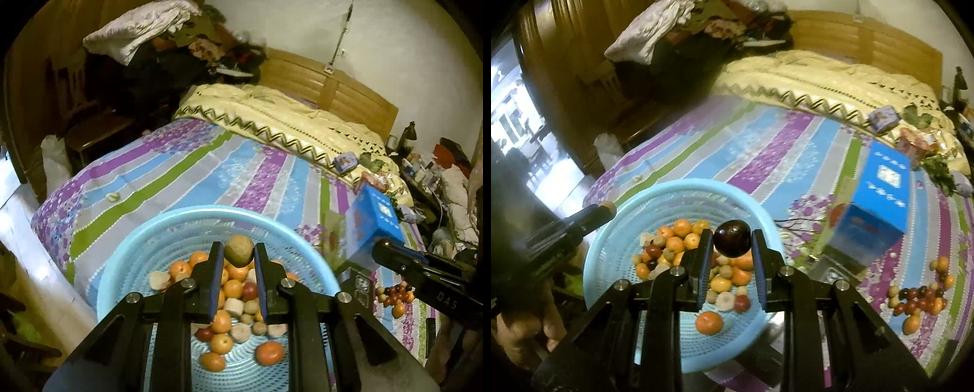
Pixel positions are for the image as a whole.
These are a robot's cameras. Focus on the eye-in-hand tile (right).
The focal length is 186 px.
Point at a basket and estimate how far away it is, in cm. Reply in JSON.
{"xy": [612, 241], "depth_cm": 31.8}
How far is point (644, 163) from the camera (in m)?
0.604
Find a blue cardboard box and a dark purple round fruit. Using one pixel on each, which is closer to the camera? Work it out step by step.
Blue cardboard box: pixel (877, 205), depth ~ 16.2 cm
Dark purple round fruit: pixel (731, 242), depth ~ 11.6 cm
Comparison: 11.6 < 16.2
Closer: dark purple round fruit
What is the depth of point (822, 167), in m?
0.468
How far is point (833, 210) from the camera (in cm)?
34.3
